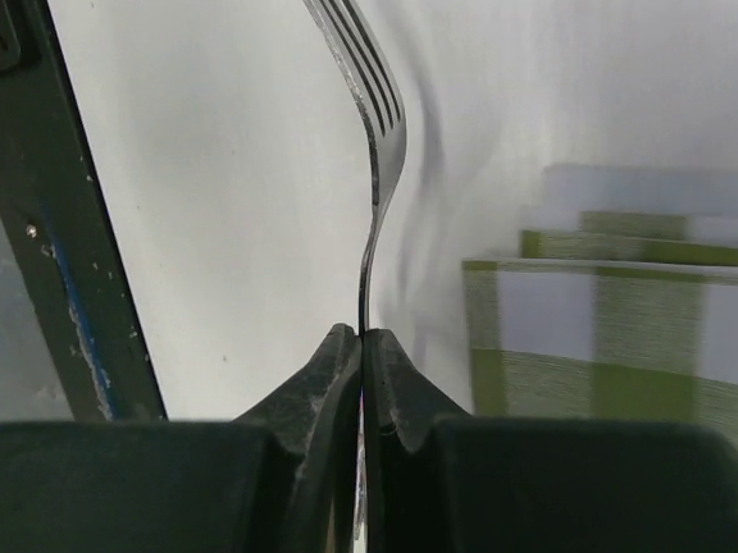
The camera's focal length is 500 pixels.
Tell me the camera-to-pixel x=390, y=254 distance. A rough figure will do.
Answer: about 16 cm
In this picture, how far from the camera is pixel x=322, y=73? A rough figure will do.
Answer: about 15 cm
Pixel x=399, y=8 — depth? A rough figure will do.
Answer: about 13 cm
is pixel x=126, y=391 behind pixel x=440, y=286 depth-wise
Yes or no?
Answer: yes
